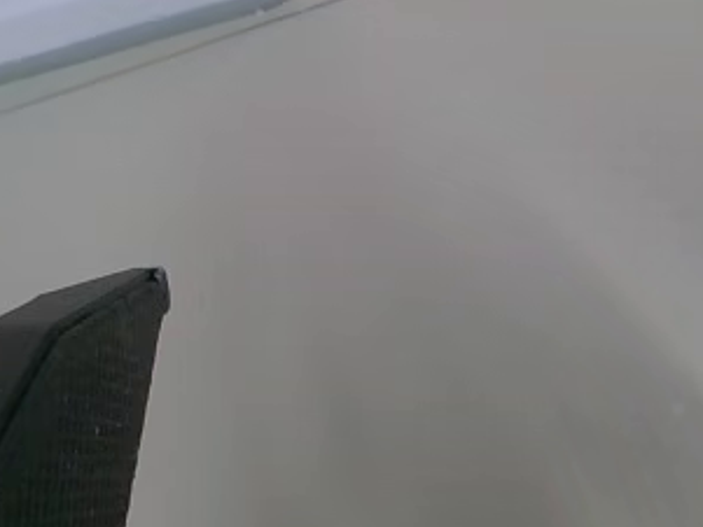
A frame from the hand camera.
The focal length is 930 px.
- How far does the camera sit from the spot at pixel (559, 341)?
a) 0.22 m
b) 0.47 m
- a
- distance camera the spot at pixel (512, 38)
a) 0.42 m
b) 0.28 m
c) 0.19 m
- b
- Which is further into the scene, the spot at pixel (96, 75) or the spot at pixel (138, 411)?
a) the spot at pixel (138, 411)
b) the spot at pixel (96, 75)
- b
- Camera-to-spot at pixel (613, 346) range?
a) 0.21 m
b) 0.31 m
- a
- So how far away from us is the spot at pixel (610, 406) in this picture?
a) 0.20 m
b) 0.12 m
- a
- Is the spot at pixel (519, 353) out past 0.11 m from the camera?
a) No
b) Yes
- b
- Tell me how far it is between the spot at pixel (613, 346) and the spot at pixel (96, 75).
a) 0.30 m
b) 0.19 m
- b
